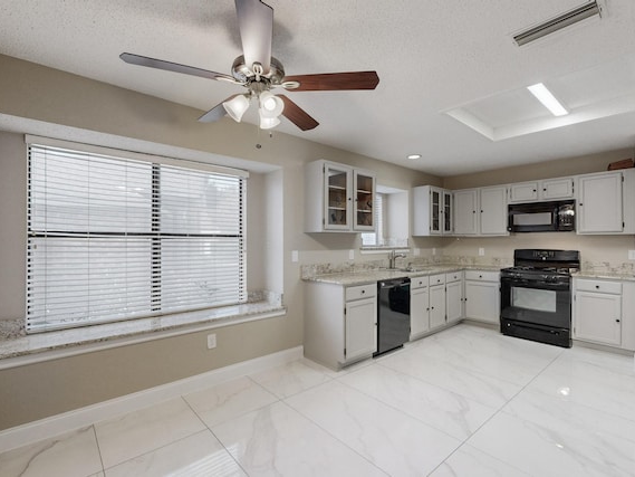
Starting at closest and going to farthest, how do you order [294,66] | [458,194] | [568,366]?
[294,66] < [568,366] < [458,194]

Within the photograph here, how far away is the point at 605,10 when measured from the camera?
4.96 ft

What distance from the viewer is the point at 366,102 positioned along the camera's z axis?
2610mm

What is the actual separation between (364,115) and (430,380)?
249cm

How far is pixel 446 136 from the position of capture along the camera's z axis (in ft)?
11.2

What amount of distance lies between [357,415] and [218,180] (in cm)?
257

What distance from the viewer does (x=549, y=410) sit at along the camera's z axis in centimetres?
235

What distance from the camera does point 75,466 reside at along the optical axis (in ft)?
6.36

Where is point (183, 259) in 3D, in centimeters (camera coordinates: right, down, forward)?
(-130, 21, 320)

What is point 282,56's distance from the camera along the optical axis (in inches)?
78.1

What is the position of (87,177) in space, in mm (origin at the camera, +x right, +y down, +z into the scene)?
(-1861, -500, 2706)

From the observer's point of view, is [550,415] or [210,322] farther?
[210,322]

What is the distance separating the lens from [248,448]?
6.69 feet

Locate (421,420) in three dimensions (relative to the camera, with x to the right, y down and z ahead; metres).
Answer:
(0.75, 1.30, 2.27)

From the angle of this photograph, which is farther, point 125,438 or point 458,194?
point 458,194

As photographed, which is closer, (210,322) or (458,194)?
(210,322)

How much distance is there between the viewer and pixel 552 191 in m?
4.10

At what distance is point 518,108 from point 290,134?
2.27 meters

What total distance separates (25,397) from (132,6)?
244cm

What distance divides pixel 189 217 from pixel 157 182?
418mm

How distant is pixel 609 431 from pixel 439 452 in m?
1.23

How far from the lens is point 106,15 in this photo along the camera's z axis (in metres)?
1.69

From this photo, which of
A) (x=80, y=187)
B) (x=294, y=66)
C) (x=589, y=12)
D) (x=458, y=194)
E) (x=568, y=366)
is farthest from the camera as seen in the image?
(x=458, y=194)
